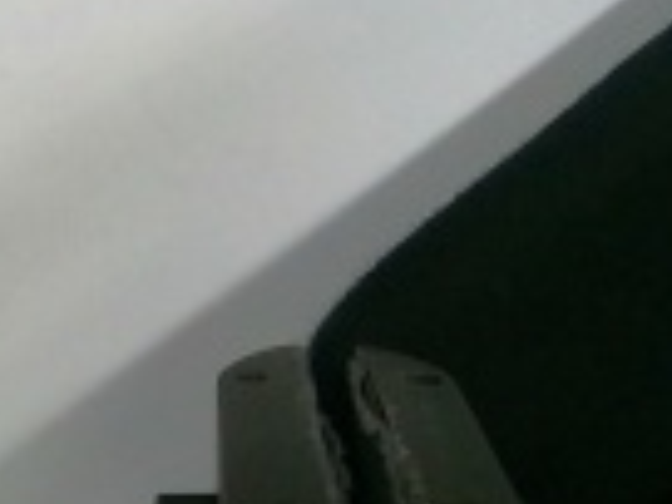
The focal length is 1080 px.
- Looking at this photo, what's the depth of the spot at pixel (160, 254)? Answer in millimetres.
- 192 millimetres
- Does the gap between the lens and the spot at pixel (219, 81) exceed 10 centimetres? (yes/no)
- Yes
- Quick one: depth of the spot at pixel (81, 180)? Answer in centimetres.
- 19.7 centimetres
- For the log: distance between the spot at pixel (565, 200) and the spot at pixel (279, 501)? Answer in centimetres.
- 10.7 centimetres
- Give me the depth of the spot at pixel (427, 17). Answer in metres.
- 0.222 metres
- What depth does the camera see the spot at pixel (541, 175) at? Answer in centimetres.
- 17.9 centimetres
